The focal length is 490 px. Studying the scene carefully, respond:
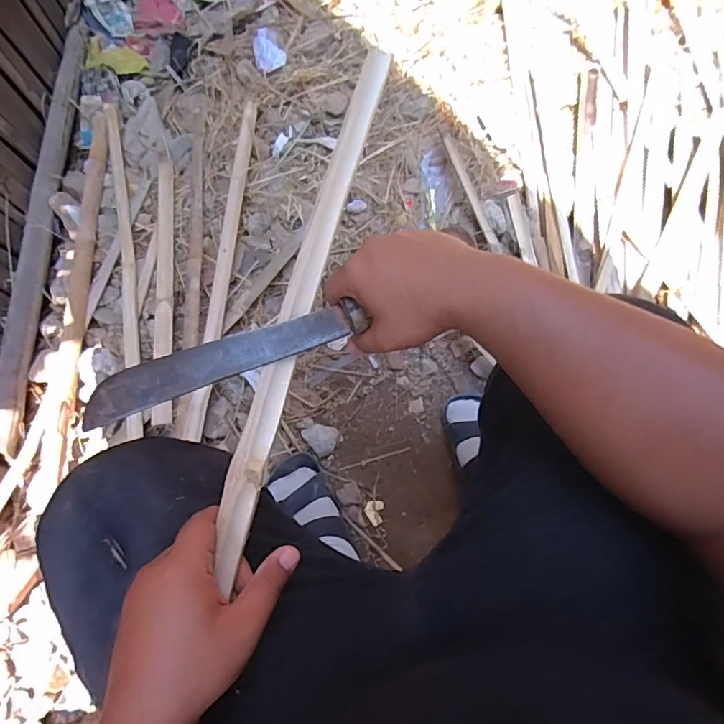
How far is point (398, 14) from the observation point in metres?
1.067

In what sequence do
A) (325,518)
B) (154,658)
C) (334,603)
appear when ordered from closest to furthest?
(154,658)
(334,603)
(325,518)

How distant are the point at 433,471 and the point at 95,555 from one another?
1.705 ft

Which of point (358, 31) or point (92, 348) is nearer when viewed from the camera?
point (92, 348)

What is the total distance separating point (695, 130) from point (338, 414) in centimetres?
84.1

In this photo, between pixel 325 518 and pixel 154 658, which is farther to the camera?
pixel 325 518

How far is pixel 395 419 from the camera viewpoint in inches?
31.95

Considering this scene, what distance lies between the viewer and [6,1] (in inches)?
36.96

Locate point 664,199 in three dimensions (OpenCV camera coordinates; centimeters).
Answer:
(52.3, -28.1, 84.7)

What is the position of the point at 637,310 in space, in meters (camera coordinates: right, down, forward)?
(0.168, -0.031, 0.298)

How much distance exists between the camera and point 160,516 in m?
0.376

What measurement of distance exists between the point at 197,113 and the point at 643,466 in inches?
41.54

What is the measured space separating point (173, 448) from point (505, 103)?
2.891 ft

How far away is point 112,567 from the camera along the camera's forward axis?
14.03 inches

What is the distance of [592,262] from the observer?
0.809 metres

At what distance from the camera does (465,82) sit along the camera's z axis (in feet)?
3.175

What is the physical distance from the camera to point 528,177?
2.918ft

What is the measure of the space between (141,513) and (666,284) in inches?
31.73

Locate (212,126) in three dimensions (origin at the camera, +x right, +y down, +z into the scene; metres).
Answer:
(-0.300, -0.474, 0.986)

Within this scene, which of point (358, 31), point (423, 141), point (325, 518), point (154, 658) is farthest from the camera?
point (358, 31)

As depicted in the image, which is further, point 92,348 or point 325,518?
point 92,348

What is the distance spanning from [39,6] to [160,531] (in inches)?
47.45

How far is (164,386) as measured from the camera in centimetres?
38.0
